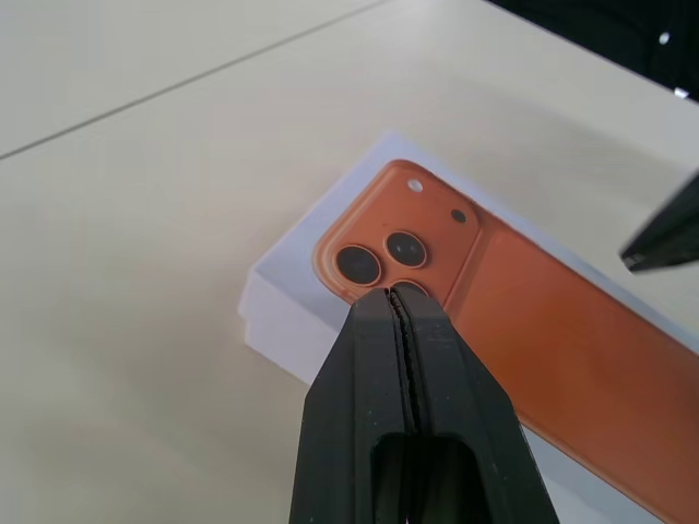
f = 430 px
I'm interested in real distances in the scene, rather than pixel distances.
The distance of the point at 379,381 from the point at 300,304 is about 6 centimeters.
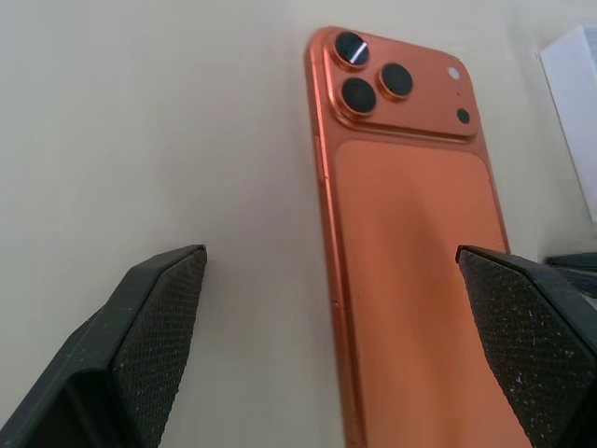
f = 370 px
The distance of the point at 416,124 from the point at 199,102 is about 7 centimeters.
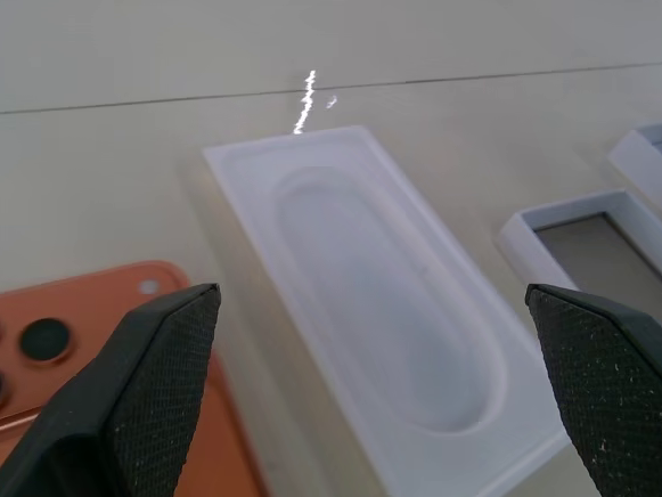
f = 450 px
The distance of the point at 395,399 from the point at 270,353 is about 5 centimeters.
